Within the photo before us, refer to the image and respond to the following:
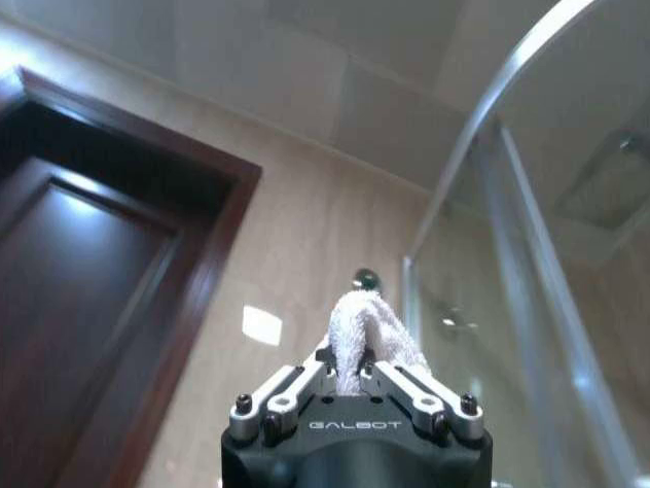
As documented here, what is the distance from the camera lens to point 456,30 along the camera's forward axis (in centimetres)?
104.3

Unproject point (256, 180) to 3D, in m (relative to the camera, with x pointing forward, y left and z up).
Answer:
(1.129, 0.228, 0.159)

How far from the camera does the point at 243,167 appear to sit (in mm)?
1138

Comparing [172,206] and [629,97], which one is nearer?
[629,97]

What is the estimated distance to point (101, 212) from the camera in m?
1.054

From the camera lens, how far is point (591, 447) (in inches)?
14.72

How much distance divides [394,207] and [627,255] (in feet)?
2.962

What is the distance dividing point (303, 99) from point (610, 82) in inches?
35.55

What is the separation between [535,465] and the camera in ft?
1.386

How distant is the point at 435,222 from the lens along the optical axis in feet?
3.172

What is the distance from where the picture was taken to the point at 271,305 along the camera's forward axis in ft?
2.956

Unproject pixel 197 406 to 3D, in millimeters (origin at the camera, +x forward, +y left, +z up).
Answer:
(720, 273, -261)

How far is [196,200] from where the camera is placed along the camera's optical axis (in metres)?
1.146

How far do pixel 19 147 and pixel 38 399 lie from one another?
68.8 cm

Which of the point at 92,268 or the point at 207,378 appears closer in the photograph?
the point at 207,378

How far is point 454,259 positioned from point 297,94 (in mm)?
722

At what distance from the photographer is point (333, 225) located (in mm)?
1127

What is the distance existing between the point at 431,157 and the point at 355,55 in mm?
400

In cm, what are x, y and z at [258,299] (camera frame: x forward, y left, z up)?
(90.2, 17.7, -11.0)

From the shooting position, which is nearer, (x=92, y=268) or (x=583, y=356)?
(x=583, y=356)

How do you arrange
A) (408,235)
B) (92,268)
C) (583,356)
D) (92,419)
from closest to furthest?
(583,356), (92,419), (92,268), (408,235)

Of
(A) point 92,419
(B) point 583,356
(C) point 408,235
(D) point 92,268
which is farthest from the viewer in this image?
(C) point 408,235

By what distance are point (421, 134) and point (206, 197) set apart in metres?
0.777
